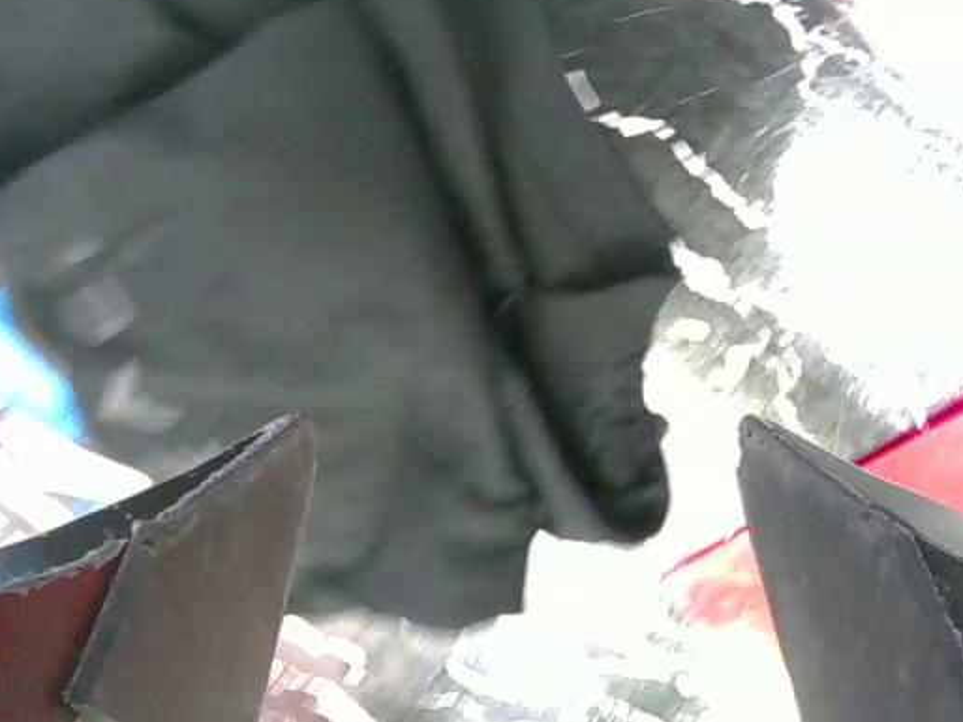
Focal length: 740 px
In the left-right direction, the black cloth seen at (267,149) is displaced from the claw by 9 cm to the left.
Along the tool axis, the black cloth seen at (267,149) sits beyond the tool tip by 13 cm.
